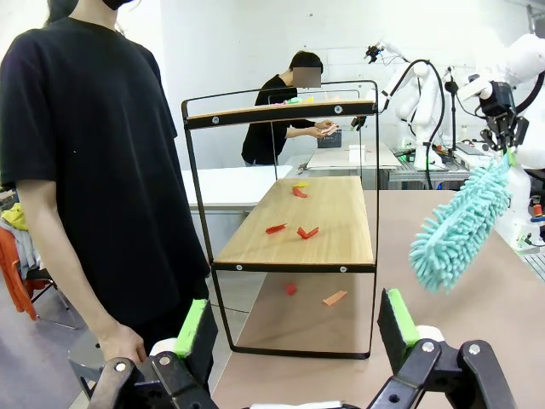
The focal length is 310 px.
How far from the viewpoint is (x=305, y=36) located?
3009mm

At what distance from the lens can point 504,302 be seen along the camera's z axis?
1.474ft

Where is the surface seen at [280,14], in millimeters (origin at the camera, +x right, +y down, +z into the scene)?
(10, -2316, 2940)

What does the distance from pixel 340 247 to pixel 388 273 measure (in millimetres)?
269

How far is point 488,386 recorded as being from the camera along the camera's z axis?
0.219ft

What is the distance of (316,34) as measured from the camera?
9.791ft

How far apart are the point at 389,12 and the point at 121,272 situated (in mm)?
3616

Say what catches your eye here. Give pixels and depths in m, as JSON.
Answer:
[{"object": "shelf", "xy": [317, 223], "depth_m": 0.460}]

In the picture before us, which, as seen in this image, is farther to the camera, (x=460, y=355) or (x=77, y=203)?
(x=77, y=203)

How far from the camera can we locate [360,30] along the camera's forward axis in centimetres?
288.4

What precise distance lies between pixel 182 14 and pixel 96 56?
1891mm

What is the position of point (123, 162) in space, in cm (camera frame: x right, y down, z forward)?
(-26.5, -9.7, 47.1)

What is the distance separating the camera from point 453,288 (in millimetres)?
517

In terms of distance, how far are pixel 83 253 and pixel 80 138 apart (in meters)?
0.189

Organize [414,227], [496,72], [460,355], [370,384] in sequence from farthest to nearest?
1. [414,227]
2. [496,72]
3. [370,384]
4. [460,355]

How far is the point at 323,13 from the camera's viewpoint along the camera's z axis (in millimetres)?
2874

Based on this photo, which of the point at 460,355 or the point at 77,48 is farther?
the point at 77,48

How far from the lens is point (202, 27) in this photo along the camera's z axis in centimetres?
216.5
